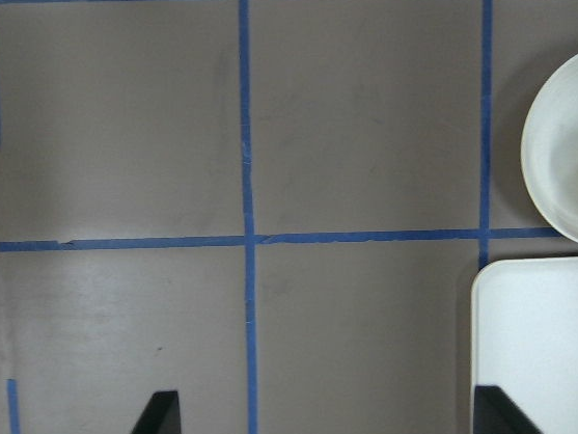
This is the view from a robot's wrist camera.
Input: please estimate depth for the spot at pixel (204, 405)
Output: Somewhere near 49.8 cm.
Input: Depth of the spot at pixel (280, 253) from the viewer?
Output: About 48.7 cm.
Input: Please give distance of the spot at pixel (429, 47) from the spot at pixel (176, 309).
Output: Around 36.2 cm, point to point.
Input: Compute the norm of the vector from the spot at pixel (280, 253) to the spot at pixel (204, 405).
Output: Best guess: 17.8 cm.
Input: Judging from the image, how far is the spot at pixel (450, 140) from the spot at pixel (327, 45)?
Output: Roughly 15.4 cm.
